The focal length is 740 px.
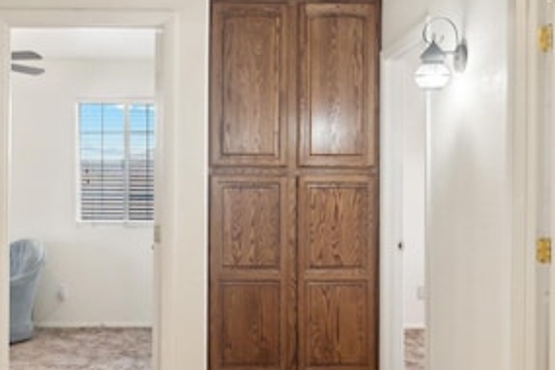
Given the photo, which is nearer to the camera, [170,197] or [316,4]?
[170,197]

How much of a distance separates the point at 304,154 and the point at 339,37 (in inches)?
31.4

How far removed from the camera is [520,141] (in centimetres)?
290

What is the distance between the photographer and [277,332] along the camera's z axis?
4828mm

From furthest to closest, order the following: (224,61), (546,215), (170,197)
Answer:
1. (224,61)
2. (170,197)
3. (546,215)

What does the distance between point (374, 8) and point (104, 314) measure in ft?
12.5

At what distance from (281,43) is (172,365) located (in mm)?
2232

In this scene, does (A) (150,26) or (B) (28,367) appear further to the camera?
(B) (28,367)

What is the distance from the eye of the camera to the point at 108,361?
5.55 m

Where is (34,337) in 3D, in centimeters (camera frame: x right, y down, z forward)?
(-214, 134, 632)

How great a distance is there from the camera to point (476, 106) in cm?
331

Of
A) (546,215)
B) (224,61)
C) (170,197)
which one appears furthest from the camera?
(224,61)

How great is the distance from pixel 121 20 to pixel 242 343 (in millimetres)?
2240

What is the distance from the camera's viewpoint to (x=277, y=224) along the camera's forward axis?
4.84 meters

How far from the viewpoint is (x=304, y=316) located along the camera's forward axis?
191 inches

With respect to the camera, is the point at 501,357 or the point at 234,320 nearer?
the point at 501,357

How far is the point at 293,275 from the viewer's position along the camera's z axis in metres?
4.85

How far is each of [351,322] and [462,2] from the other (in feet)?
7.41

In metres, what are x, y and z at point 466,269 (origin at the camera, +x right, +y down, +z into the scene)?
(0.84, 0.38, 3.43)

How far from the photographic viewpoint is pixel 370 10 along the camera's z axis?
16.2ft

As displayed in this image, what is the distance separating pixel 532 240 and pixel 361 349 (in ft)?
7.40

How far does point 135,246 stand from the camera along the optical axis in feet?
22.7

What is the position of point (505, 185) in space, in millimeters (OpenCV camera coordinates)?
(859, 4, 2932)
